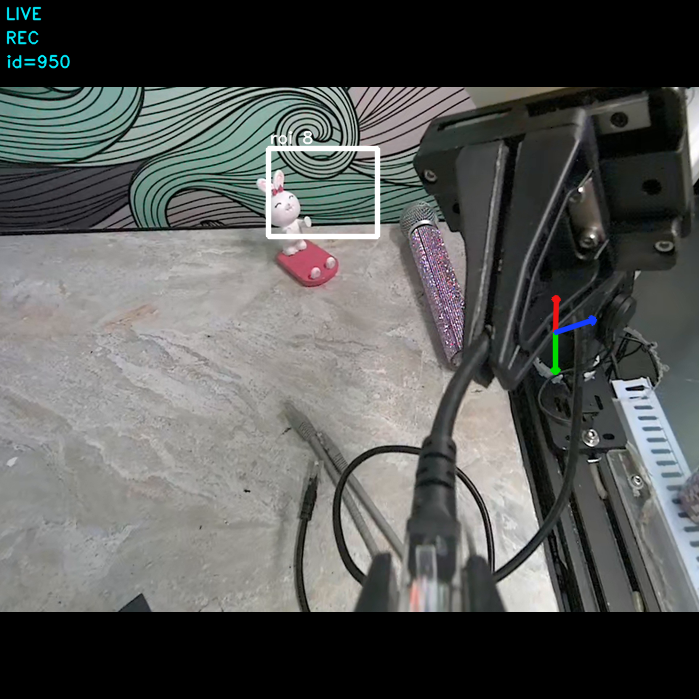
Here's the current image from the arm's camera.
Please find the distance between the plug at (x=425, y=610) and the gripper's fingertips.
8 mm
